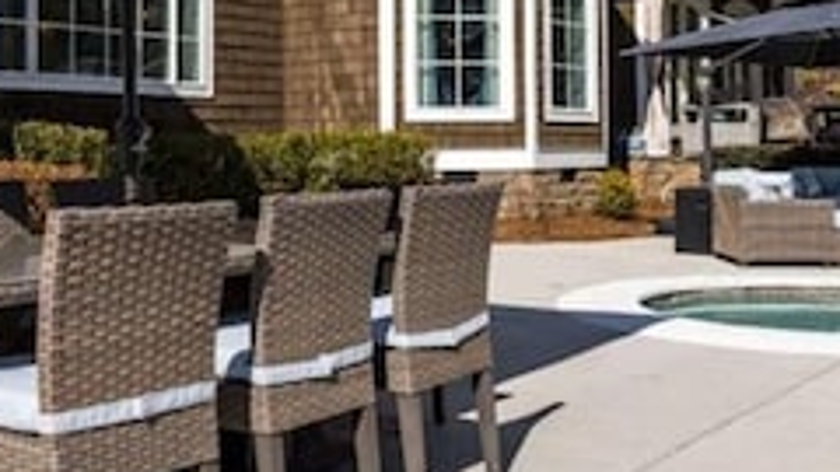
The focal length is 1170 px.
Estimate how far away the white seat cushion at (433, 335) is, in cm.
356.7
